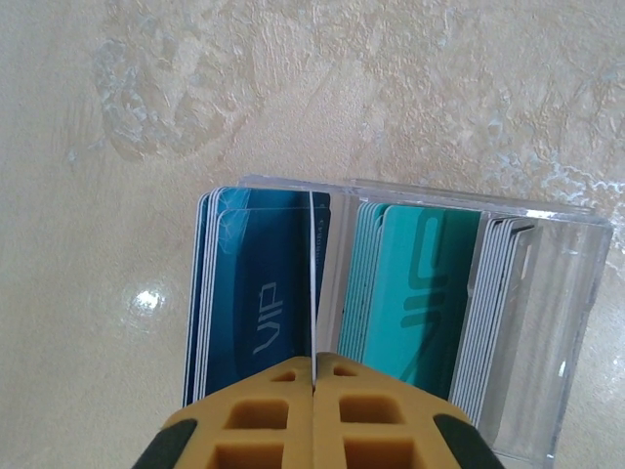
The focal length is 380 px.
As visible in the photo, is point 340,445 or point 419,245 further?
point 419,245

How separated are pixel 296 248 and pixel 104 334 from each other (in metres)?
0.15

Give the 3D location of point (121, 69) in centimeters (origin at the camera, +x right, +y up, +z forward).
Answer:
(-8.9, 7.7, 17.9)

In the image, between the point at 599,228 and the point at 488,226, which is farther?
the point at 599,228

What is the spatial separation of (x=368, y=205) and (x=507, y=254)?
1.50 inches

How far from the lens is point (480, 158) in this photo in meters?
0.15

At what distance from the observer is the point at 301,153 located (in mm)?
164

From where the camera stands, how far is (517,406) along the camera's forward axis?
0.15 meters

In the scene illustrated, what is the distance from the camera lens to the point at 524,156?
5.68 inches

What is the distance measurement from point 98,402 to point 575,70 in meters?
0.27

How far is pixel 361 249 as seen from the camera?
104mm

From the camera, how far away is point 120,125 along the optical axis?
18.2 centimetres

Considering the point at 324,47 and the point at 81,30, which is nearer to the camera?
the point at 324,47

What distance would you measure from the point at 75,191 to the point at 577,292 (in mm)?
232

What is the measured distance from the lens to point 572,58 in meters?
0.14

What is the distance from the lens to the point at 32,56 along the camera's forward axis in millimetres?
189

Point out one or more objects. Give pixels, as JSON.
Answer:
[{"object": "clear box", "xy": [576, 322]}]

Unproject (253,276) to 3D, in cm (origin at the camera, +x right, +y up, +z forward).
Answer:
(-1.4, -1.1, 9.9)
